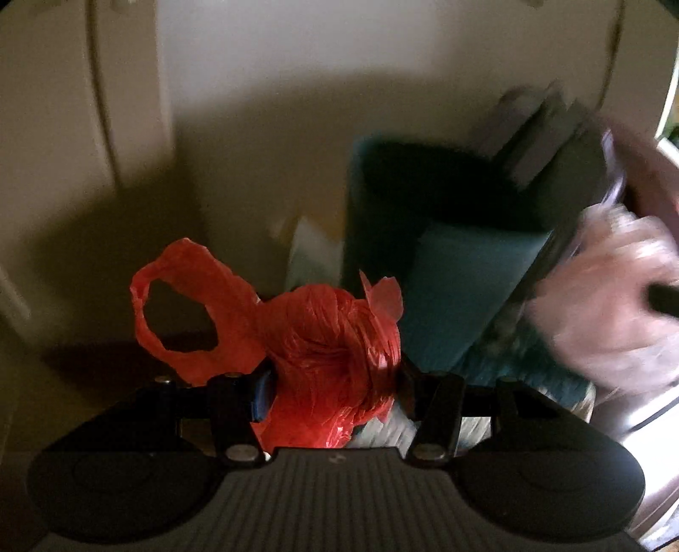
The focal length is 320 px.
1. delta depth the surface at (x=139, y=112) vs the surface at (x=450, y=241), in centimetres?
About 17.2cm further away.
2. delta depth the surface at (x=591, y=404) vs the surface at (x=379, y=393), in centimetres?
About 33.6cm further away.
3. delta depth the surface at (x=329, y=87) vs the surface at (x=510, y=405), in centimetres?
About 45.9cm further away.
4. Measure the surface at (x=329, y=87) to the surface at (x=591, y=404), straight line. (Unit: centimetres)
It comes to 82.4cm.
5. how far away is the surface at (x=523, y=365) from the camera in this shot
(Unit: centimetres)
Around 50.3cm.
